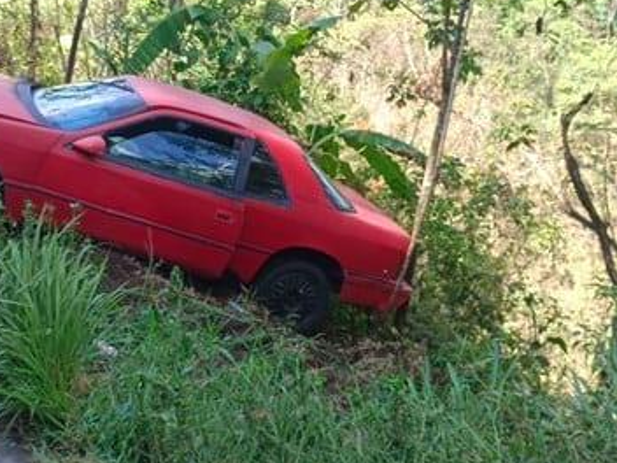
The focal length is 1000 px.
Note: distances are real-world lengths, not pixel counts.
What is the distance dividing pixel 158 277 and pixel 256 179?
1.19 meters

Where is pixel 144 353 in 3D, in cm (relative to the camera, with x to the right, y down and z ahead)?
(-77, 57, 469)

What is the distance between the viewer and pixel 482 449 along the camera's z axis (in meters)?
3.91

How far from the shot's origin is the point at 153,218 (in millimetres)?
7035

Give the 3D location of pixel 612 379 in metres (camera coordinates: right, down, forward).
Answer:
(1.29, 0.63, 4.36)

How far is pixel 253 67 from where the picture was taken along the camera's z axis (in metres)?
10.5

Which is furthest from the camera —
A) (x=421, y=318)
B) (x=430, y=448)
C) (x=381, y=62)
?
(x=381, y=62)

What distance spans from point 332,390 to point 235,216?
1779mm

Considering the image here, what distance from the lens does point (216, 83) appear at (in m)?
10.6

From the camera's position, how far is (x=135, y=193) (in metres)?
6.96

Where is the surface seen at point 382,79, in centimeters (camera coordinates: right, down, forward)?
(118, -242, 1596)

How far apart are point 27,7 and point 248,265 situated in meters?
6.93

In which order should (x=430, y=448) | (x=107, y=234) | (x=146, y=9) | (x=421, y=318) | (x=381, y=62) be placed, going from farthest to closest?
(x=381, y=62) → (x=146, y=9) → (x=421, y=318) → (x=107, y=234) → (x=430, y=448)

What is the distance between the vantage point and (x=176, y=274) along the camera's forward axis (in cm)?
630

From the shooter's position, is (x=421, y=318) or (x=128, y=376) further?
(x=421, y=318)

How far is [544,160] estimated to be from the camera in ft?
46.7

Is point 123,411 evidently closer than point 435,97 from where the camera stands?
Yes

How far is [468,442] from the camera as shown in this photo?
4.01 metres

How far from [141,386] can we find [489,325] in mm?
5263

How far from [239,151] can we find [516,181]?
7.24 metres

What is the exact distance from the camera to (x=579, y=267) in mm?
12558

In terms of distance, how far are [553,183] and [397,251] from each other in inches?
229

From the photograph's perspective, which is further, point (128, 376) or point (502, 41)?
point (502, 41)
